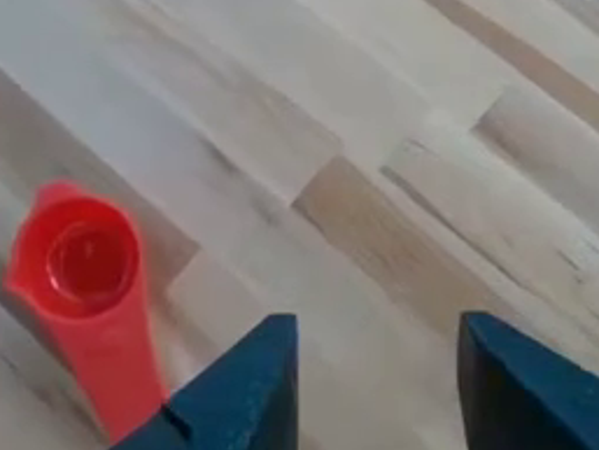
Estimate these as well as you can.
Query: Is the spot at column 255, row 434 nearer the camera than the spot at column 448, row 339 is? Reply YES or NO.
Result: YES
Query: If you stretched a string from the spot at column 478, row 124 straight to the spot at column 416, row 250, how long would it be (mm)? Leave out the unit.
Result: 75
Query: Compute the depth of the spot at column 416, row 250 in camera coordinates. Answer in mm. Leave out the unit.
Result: 378
